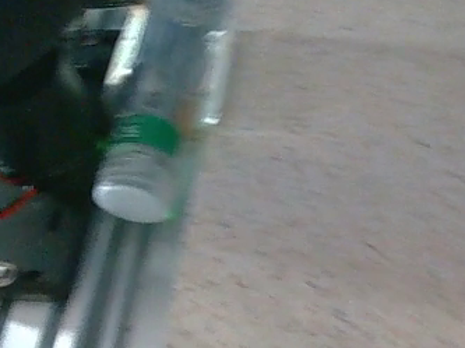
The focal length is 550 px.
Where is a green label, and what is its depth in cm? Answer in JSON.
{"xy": [144, 130], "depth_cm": 29.7}
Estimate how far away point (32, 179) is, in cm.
30.8
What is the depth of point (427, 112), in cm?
34.1
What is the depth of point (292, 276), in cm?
28.8
